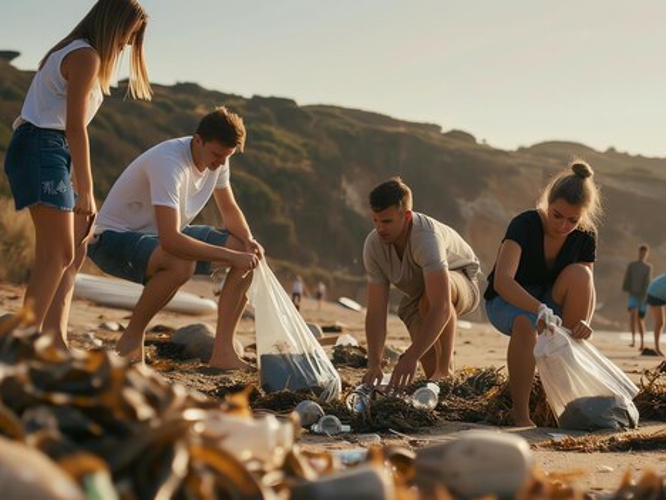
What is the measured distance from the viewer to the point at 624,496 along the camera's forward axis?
9.58ft

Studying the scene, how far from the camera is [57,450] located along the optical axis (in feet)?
7.43

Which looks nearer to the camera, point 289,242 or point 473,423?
point 473,423

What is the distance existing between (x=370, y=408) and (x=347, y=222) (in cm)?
4245

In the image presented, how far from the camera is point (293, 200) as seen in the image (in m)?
48.1

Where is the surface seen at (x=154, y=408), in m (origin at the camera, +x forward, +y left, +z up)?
(2.57, 0.40, -0.36)

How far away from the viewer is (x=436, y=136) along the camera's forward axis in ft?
221

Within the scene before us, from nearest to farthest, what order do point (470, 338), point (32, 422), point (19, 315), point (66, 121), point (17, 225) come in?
point (32, 422) → point (19, 315) → point (66, 121) → point (470, 338) → point (17, 225)

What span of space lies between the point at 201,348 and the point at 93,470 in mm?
5990

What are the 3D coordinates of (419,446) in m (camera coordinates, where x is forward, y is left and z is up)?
(4.73, -0.36, -0.82)

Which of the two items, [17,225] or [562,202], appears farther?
[17,225]

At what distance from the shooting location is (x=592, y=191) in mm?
5926

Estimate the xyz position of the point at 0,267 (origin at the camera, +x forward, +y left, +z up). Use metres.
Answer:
(15.79, 4.58, -0.24)

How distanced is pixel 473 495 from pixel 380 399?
272 cm

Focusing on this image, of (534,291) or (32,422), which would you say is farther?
(534,291)

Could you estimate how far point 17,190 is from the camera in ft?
17.9

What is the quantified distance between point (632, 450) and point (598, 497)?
5.50 feet

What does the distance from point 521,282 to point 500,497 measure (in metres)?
3.56

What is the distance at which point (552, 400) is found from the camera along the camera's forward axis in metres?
5.57

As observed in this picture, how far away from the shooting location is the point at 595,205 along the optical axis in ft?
20.5

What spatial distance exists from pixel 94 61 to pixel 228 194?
1.72 m

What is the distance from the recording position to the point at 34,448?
7.24 ft

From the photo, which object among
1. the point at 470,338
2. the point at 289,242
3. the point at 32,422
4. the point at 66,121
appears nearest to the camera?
the point at 32,422
